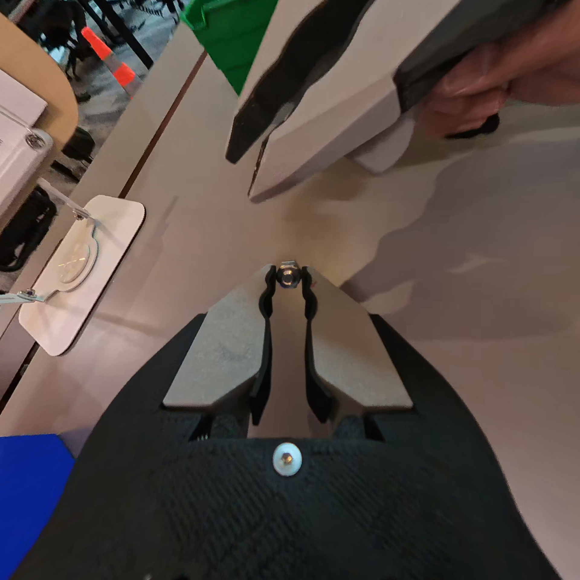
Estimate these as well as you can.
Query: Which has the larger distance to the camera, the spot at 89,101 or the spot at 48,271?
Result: the spot at 89,101
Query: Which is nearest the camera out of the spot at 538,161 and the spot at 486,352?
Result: the spot at 486,352
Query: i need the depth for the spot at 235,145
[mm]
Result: about 115 millimetres
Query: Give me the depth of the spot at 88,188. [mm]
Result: about 433 millimetres
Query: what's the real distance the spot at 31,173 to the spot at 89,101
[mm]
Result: about 4291 millimetres
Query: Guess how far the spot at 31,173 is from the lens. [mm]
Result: about 216 millimetres
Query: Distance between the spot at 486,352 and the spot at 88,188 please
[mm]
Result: about 597 millimetres
